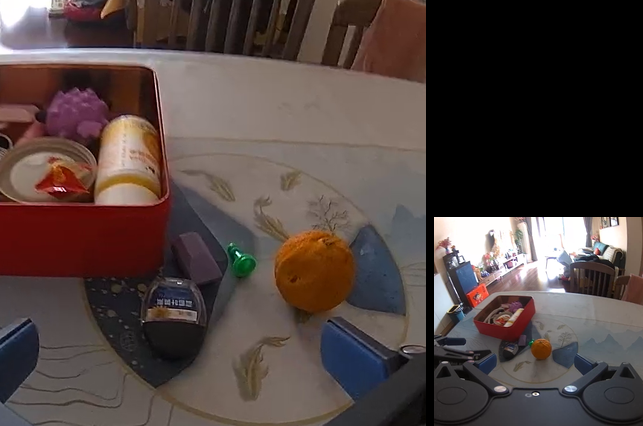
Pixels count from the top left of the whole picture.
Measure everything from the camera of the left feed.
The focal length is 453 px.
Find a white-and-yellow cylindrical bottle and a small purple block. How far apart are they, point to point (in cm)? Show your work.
White-and-yellow cylindrical bottle: pixel (128, 160), depth ≈ 29.7 cm
Small purple block: pixel (198, 257), depth ≈ 29.8 cm
Difference across the image ≈ 7.9 cm
Depth difference = 29.8 − 29.7 = 0.1 cm
Distance = √(difference across the image² + depth difference²) = √(7.9² + 0.1²) = 7.9 cm
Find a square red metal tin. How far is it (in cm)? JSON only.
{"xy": [32, 229], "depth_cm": 25.6}
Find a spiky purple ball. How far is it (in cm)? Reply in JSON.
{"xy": [77, 111], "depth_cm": 34.4}
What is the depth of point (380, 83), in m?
0.58
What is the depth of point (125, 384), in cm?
24.3
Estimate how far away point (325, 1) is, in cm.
192.9
